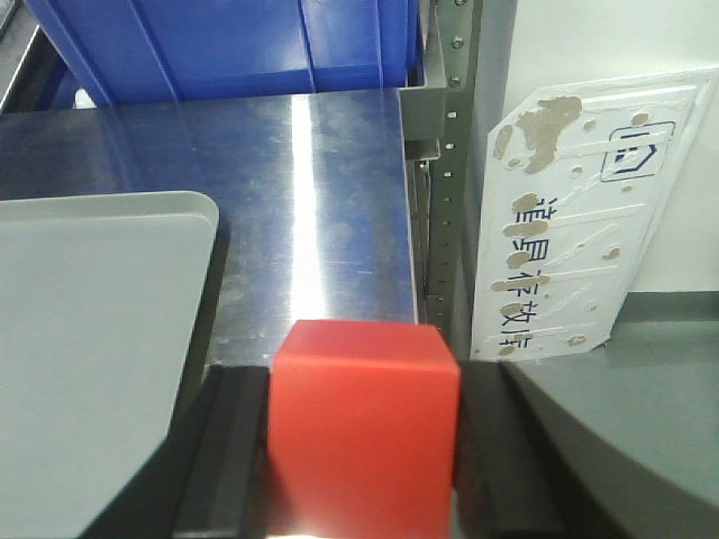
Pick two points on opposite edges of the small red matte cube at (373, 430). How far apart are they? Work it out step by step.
Real span ≈ 3.2 cm
Opposite edges: (267, 427), (456, 433)
Span in the image = √((456 - 267)² + (433 - 427)²) = 189 px
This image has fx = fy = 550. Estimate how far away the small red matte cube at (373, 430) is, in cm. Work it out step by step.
Distance = focal length · real span / span in the image = 550 · 3.2 / 189 = 9.3 cm
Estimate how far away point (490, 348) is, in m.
1.191
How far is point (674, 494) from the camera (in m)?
0.069
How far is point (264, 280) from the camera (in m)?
0.378
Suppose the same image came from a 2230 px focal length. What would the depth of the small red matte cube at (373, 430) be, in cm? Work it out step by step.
Distance = focal length · real span / span in the image = 2230 · 3.2 / 189 = 37.8 cm
